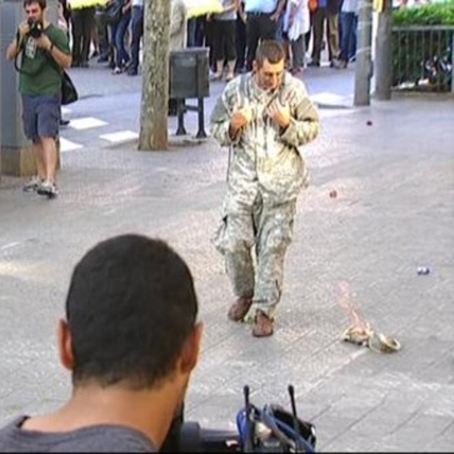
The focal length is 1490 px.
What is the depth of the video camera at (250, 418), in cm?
315.6
